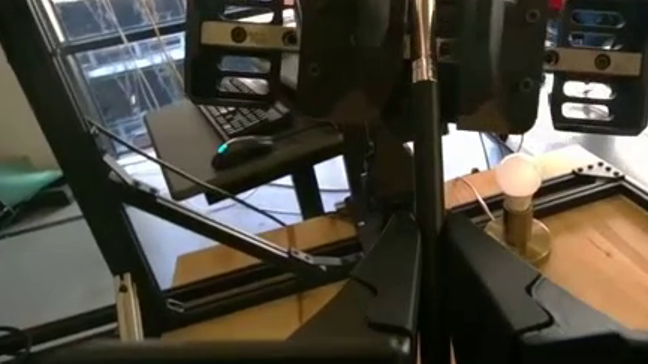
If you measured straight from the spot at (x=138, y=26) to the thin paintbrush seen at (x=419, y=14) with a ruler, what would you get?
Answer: They're about 3672 mm apart.
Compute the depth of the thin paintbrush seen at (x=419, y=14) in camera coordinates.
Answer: The depth is 106 mm.
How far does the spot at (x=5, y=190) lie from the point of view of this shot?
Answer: Looks like 3240 mm.
